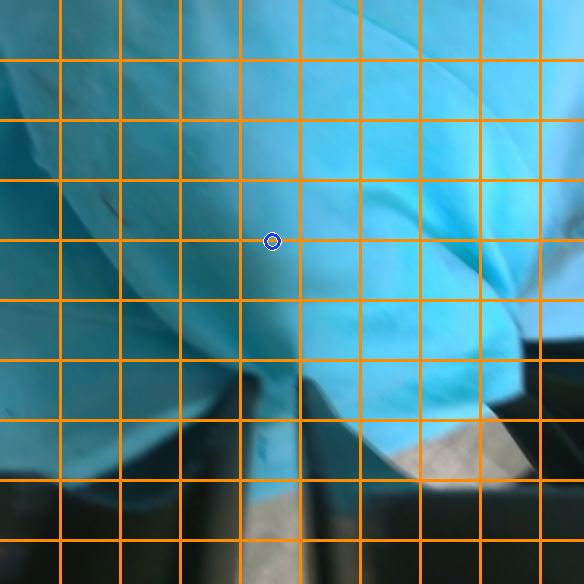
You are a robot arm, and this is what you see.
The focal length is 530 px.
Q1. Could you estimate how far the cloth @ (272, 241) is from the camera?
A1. 120 mm.

